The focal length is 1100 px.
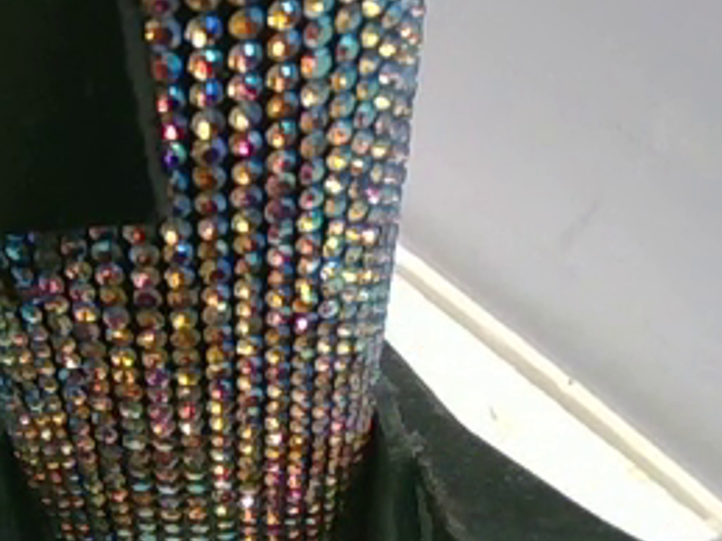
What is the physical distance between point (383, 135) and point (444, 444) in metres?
0.036

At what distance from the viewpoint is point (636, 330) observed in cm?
40.9

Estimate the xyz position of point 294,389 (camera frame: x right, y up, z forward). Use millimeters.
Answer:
(-6, -10, 94)

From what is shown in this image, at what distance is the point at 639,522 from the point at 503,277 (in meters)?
0.102

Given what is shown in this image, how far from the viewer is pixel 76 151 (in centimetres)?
7.1

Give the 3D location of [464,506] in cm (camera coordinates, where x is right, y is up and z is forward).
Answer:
(0.8, -1.9, 9.1)

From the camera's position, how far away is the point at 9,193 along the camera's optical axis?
2.96 inches

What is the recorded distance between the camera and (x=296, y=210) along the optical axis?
3.15 inches

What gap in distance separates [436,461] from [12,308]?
0.134 feet

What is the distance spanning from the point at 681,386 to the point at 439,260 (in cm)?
10.4

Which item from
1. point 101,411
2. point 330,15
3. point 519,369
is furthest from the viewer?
point 519,369

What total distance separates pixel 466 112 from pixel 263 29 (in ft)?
1.108

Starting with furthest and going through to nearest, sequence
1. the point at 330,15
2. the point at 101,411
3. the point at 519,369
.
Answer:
the point at 519,369, the point at 101,411, the point at 330,15

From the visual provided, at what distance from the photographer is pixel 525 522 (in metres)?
0.085

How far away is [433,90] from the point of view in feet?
1.325

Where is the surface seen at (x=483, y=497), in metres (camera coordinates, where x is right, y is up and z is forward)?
(0.010, -0.019, 0.093)

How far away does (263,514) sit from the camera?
104 millimetres

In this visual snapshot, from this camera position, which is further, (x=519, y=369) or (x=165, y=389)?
(x=519, y=369)

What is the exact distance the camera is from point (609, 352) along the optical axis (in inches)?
16.68

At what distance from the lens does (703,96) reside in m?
0.339

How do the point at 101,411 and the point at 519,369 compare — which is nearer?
the point at 101,411

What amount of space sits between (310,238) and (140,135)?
0.018 m

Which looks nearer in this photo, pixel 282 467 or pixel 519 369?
pixel 282 467
